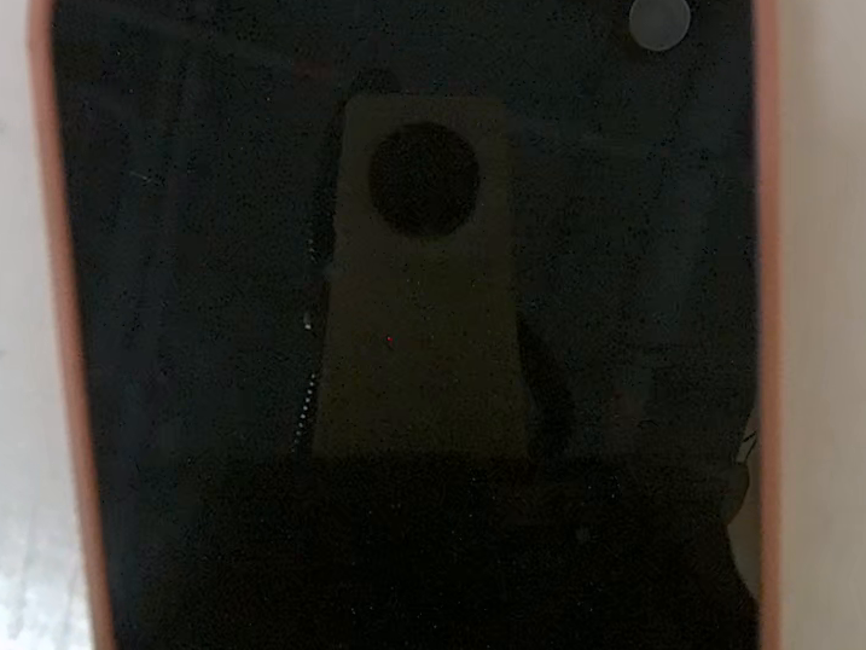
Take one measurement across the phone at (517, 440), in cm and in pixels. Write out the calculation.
True size ~ 7.0 cm
Opposite edges: (74, 444), (759, 439)
Size in pixels = sqrt((759 - 74)**2 + (444 - 439)**2) = 685 px
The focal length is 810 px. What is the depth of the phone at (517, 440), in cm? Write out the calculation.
Distance from the camera = focal length * true size / size in pixels = 810 * 7.0 / 685 = 8.3 cm
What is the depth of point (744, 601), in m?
0.085
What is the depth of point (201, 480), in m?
0.083
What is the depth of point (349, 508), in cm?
8.4
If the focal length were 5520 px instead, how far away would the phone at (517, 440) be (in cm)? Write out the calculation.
Distance from the camera = focal length * true size / size in pixels = 5520 * 7.0 / 685 = 56.4 cm
